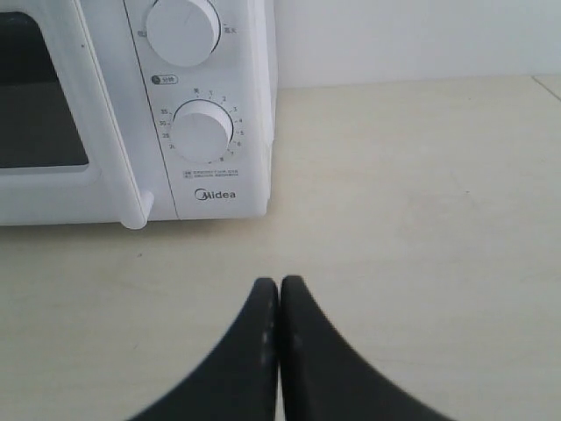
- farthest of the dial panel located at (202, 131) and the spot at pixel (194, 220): the spot at pixel (194, 220)
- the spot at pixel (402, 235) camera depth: 38.9 cm
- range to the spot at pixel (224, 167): 36.2 cm
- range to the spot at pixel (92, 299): 34.7 cm
